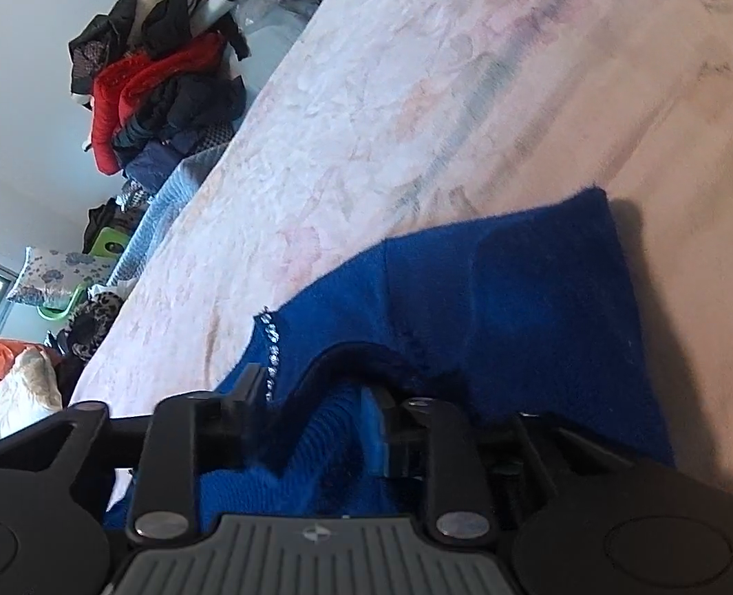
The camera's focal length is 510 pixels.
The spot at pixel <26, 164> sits 246.6 centimeters from the camera.
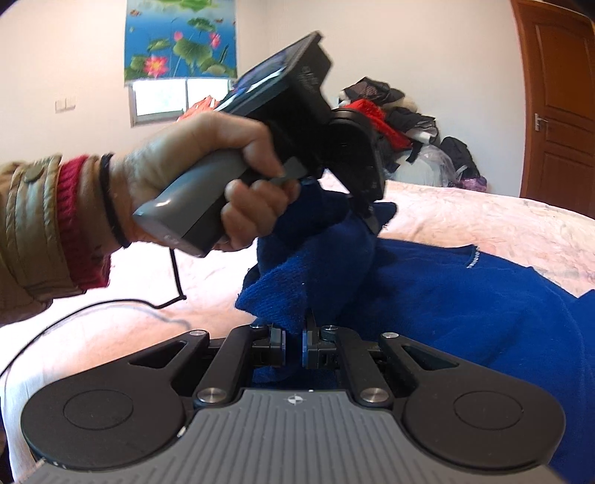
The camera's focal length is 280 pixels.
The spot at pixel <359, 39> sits 205.2 centimeters from the camera.
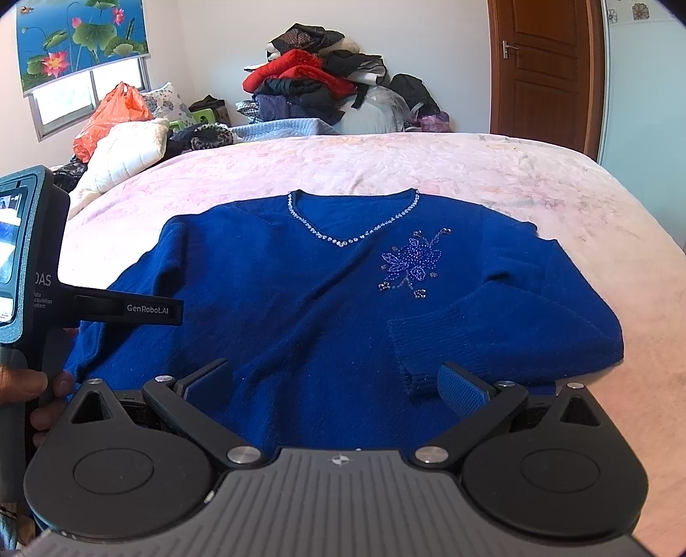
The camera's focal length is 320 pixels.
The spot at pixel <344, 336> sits 24.9 centimeters from the camera.
